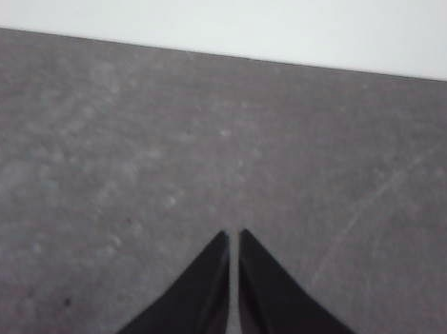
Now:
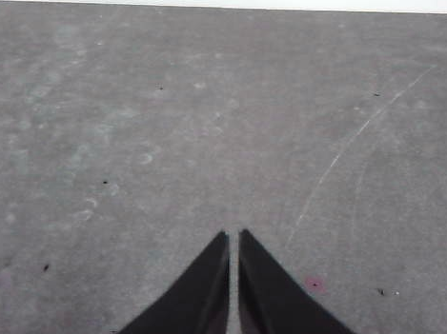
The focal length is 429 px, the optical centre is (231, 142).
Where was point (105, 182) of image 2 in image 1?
[129, 221]
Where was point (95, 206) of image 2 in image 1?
[118, 244]
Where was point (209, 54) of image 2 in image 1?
[235, 103]
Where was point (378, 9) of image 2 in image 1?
[401, 72]
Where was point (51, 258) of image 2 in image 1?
[73, 293]
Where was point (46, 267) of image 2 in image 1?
[67, 302]
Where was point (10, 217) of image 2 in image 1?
[37, 248]
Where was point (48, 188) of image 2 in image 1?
[74, 222]
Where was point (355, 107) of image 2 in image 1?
[375, 168]
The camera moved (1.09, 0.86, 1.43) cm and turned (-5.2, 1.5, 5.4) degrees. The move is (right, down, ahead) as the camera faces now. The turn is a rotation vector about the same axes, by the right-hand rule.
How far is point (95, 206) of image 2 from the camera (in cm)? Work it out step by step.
In image 1: (118, 244)
Lens distortion: small
With the camera's turn undone = (118, 244) rotated by (5.2, -1.5, -5.4) degrees = (116, 215)
Parallax in x = 116 - 95 = 21 px
Pixels from centre = 116 - 231 = -115 px
Depth = (focal length * move right - pixels from centre * move ahead) / parallax = (429 * 1.09 - (-115) * 1.43) / 21 = (467.61 - (-164.45)) / 21 = 632.06 / 21 = 30.1 cm
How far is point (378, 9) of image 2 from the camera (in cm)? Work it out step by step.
In image 1: (401, 72)
Lens distortion: small
With the camera's turn undone = (401, 72) rotated by (5.2, -1.5, -5.4) degrees = (382, 17)
Parallax in y = 17 - 9 = 8 px, too small to triangulate
Depth by eye ~ 67.7 cm
